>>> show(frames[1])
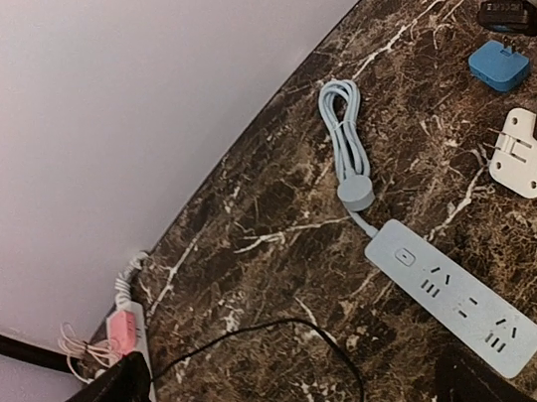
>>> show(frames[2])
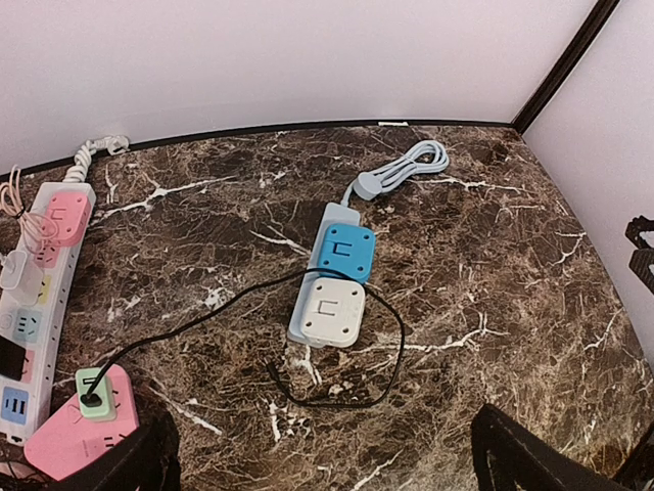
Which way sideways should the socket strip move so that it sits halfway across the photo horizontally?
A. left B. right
B
